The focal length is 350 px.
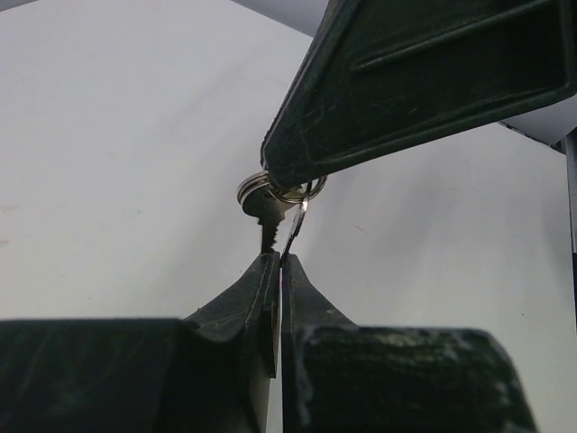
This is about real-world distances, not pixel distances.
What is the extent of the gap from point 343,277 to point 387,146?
206 millimetres

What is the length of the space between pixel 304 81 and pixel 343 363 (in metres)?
0.079

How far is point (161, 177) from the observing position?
31.4 cm

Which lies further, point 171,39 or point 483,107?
point 171,39

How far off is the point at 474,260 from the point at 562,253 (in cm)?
11.1

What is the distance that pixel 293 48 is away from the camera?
497mm

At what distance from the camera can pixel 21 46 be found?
0.380 m

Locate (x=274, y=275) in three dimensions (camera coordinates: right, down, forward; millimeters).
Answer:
(-6, 19, 118)

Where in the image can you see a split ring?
(242,189)

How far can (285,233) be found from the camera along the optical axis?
0.304 meters

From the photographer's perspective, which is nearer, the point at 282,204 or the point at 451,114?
the point at 451,114

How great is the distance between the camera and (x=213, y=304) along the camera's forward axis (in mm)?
89

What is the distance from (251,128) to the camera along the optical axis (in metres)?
0.376

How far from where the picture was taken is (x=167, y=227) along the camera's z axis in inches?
11.23

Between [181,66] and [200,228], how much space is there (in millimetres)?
235

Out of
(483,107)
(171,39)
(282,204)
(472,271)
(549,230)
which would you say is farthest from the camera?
(171,39)

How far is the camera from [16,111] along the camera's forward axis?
0.325 meters

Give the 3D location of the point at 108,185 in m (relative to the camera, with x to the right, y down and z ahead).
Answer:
(-0.156, -0.029, 0.297)

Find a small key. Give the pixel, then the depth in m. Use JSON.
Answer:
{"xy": [265, 209], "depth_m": 0.120}
